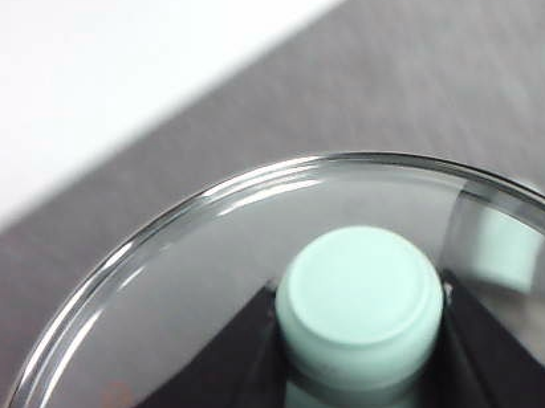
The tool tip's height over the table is 24 cm.
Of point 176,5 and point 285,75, point 176,5 is higher.
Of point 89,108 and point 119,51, point 119,51 is higher.
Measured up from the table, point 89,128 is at 3 cm.
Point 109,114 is 3 cm above the table.
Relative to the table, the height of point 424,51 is 0 cm.
